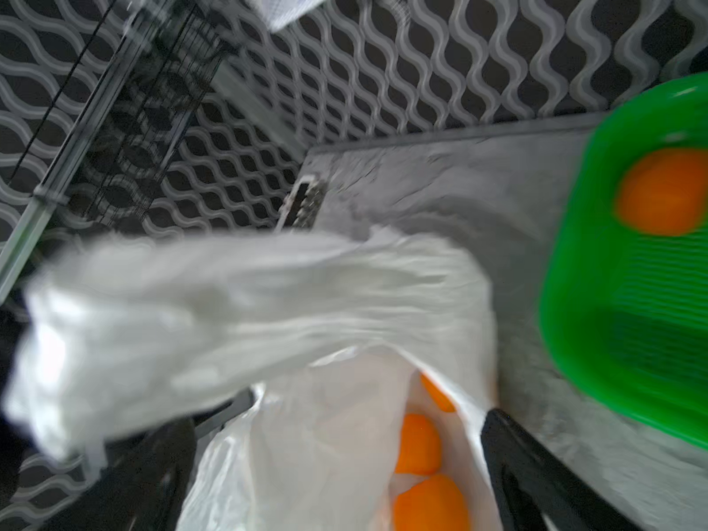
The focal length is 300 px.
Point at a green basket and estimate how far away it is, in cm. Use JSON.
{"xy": [659, 312], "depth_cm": 27.6}
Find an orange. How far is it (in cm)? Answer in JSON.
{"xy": [665, 194], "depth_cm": 25.8}
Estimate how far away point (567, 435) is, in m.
0.289
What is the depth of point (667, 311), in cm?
27.3
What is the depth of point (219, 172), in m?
0.700
